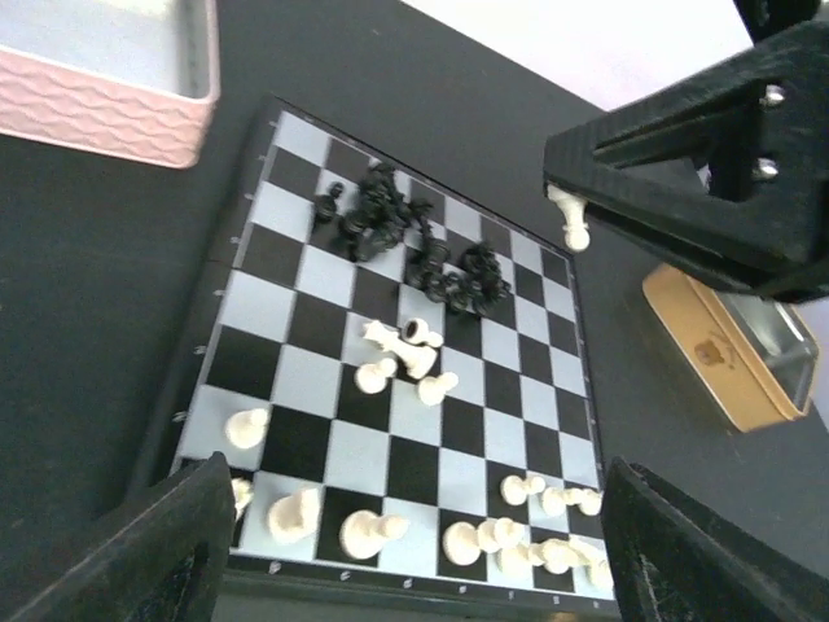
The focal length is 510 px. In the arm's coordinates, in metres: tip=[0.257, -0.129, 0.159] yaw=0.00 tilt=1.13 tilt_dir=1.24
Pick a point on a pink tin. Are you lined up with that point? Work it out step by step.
Pink tin: pixel (105, 77)
Spot straight below the gripper: (208, 568)
Error right in the image ≈ -0.101 m
Error up in the image ≈ 0.183 m
Image right, in the arm's axes = (cos(yaw), sin(yaw)) = (cos(0.00), sin(0.00)) = (1.000, 0.000)
Image up, in the arm's axes = (-sin(yaw), cos(yaw)) = (0.000, 1.000)
Move = error right * image right + error up * image up = -0.101 * (1.000, 0.000) + 0.183 * (0.000, 1.000) = (-0.101, 0.183) m
New position = tip + move = (0.257, -0.129) + (-0.101, 0.183) = (0.156, 0.054) m
Length of the move = sqrt((-0.101)^2 + 0.183^2) = 0.209 m
Lined up (within 0.02 m)? 0.209 >= 0.02, so no
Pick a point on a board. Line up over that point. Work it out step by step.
Board: pixel (272, 340)
Spot straight below the gripper: (208, 568)
Error right in the image ≈ 0.004 m
Error up in the image ≈ 0.100 m
Image right, in the arm's axes = (cos(yaw), sin(yaw)) = (cos(0.00), sin(0.00)) = (1.000, 0.000)
Image up, in the arm's axes = (-sin(yaw), cos(yaw)) = (0.000, 1.000)
Move = error right * image right + error up * image up = 0.004 * (1.000, 0.000) + 0.100 * (0.000, 1.000) = (0.004, 0.100) m
New position = tip + move = (0.257, -0.129) + (0.004, 0.100) = (0.261, -0.029) m
Length of the move = sqrt(0.004^2 + 0.100^2) = 0.100 m
Lined up before moving (within 0.02 m)? 0.100 >= 0.02, so no
